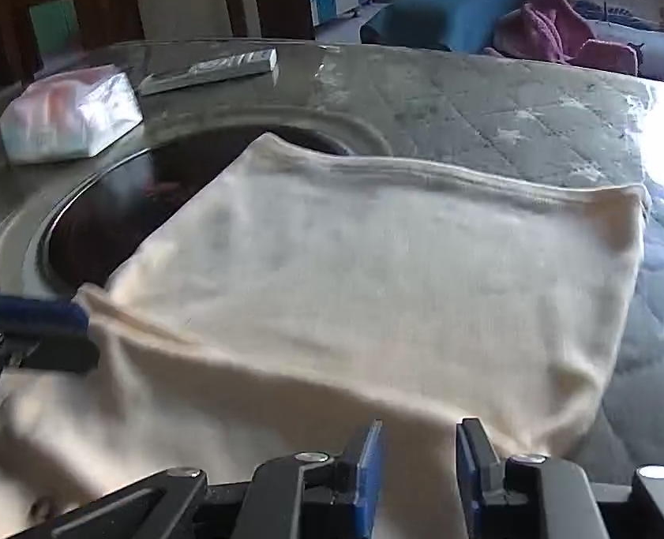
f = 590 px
The spot at pixel column 40, row 427 — depth, in centimetres? 23.0cm
Please compute the straight-line distance between the spot at pixel column 40, row 427 and the remote control seen at column 209, row 69. Answer in centimetres. 48.7cm
Estimate the distance from the camera to the spot at pixel column 313, row 0. Answer in centimetres. 298.8cm
Report the depth value at the remote control seen at column 209, row 69. Answer in centimetres. 62.3cm
depth of the spot at pixel column 32, row 443
Answer in centimetres. 22.2cm
I'd like the distance from the camera to the spot at pixel column 132, row 113. Answer in centimetres. 54.5cm
